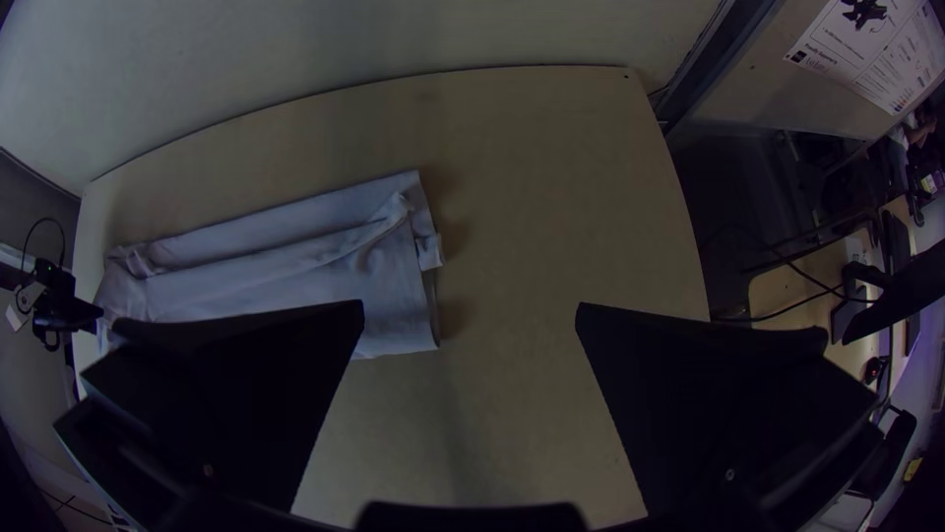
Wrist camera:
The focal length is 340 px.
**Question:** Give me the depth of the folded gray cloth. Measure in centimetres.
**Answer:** 34.8 centimetres

